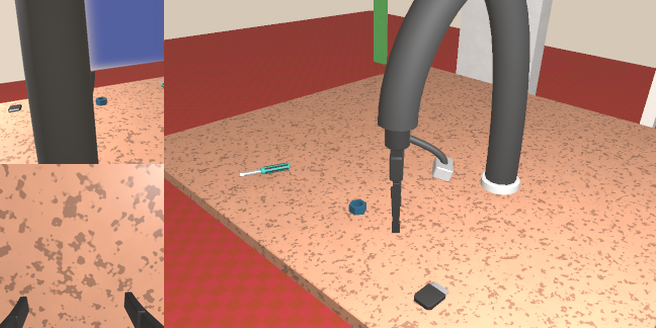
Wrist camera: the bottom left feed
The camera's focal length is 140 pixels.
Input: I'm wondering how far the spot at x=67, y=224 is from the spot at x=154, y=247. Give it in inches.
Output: 3.1 inches
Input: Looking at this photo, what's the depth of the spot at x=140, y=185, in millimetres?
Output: 112 millimetres
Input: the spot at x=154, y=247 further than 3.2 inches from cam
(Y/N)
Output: Y
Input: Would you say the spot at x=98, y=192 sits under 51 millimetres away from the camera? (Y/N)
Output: N
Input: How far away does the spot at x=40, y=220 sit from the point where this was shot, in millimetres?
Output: 112 millimetres
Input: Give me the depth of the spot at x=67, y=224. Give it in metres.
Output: 0.115 metres
